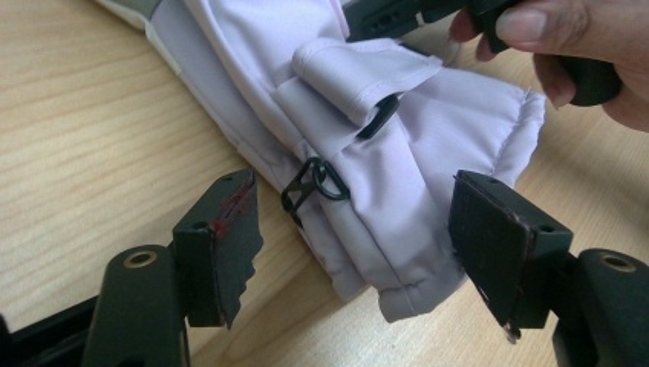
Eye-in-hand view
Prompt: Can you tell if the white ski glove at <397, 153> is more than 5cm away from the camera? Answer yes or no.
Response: yes

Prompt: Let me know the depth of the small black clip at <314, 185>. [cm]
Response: 10.2cm

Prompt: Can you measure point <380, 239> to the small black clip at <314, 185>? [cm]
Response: 2.5cm

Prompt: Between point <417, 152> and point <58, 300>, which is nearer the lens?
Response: point <58, 300>

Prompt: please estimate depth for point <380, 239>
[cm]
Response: 9.8cm

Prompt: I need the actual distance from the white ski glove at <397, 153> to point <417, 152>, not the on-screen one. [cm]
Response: 2.2cm

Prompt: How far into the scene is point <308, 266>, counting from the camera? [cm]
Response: 13.0cm

